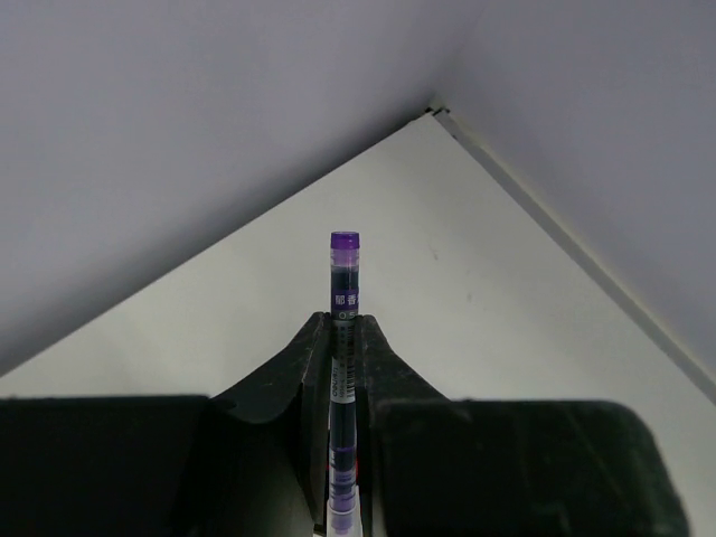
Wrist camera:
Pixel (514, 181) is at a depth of 52.0 cm.
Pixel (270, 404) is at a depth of 7.4 cm.
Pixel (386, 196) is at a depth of 43.8 cm.
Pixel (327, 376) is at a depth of 10.3 cm.
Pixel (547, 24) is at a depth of 41.0 cm.
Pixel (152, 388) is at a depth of 31.3 cm.
